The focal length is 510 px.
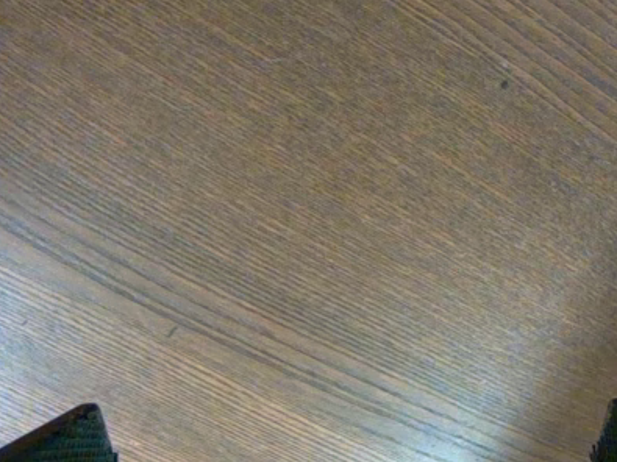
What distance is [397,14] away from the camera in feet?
0.689

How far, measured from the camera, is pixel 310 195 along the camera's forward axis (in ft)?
0.717

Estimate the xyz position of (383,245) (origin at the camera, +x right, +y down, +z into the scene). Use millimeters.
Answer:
(33, 7, 220)

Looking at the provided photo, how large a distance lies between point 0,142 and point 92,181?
0.127ft

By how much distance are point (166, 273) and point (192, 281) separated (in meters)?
0.012

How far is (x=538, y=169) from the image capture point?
8.48 inches

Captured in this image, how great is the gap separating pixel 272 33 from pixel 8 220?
5.27 inches

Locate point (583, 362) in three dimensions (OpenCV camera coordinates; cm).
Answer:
(12.9, 6.2, 22.4)

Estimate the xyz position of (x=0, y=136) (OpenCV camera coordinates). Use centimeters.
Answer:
(-12.4, -3.8, 21.9)

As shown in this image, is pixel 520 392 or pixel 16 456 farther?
pixel 520 392

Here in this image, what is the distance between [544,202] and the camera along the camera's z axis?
21.7 centimetres

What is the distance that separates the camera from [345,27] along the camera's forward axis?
0.211m

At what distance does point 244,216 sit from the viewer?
220mm

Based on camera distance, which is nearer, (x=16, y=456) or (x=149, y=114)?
(x=16, y=456)

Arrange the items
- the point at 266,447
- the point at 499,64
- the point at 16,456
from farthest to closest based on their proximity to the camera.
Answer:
1. the point at 266,447
2. the point at 499,64
3. the point at 16,456

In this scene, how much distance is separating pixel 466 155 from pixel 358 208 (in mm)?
52

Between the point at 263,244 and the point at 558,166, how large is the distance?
0.134m

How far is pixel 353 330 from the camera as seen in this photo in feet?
0.737

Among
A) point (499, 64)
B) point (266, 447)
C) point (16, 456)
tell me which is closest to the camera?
point (16, 456)

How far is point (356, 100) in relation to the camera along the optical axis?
0.702ft

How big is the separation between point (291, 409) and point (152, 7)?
180 millimetres

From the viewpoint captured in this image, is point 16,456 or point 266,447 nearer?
point 16,456

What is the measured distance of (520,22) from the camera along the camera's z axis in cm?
20.9
